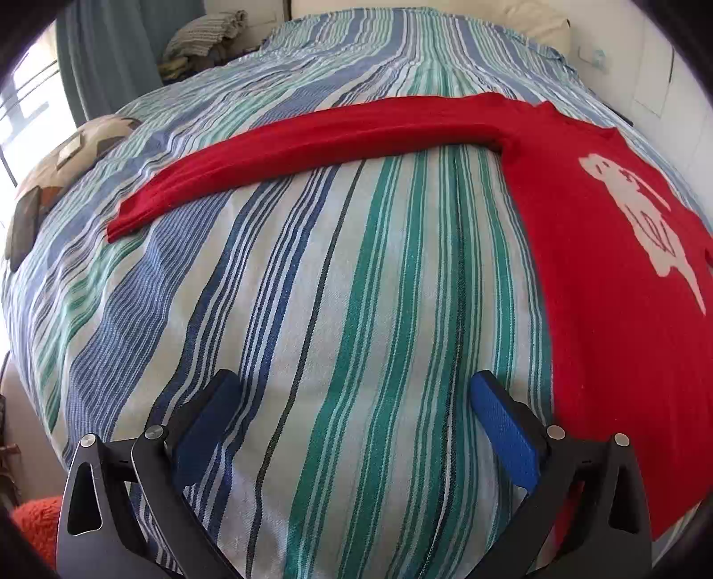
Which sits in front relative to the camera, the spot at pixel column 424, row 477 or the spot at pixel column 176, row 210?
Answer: The spot at pixel column 424, row 477.
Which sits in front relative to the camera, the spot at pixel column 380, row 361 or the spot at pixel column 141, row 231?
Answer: The spot at pixel column 380, row 361.
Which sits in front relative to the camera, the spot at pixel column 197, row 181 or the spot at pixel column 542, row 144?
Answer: The spot at pixel column 197, row 181.
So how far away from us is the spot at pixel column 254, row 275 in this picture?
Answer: 4.6 inches.
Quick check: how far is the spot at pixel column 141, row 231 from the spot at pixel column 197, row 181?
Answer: 2.1 inches.
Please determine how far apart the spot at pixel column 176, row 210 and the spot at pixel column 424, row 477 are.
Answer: 7.8 inches.
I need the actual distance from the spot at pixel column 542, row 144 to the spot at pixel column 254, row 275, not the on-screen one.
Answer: 10.4 inches.
